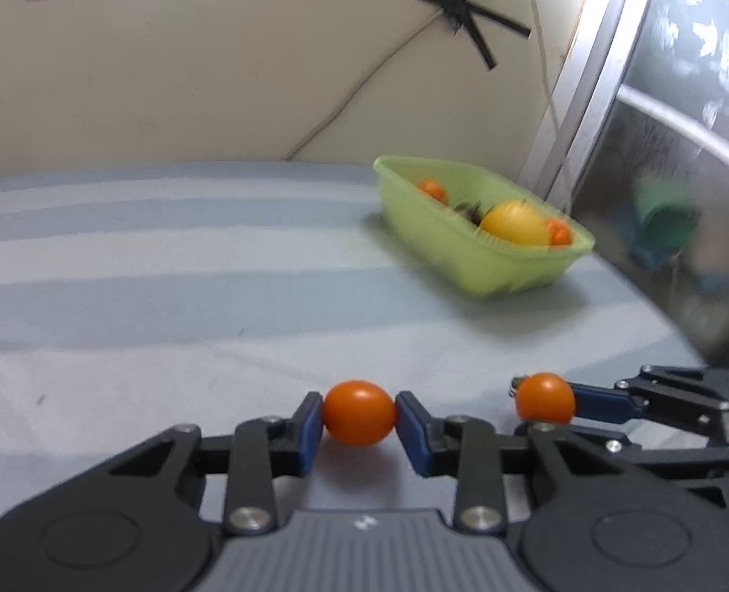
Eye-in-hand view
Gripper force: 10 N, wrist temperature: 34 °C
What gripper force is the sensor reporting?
The gripper force is reported as 10 N.
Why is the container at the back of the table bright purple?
It's light green, not purple.
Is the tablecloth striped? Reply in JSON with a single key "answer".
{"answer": "yes"}
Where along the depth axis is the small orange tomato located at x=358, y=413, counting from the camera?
0.135 metres.
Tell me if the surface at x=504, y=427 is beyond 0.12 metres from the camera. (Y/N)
Y.
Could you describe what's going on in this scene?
A black gripper holds a small, round orange item between its fingertips above a table with a striped covering. Another gripper on the right has a similar orange item at its tip. Behind them, a green container with fruit or vegetables in it sits near a framed glass pane and a pale wall.
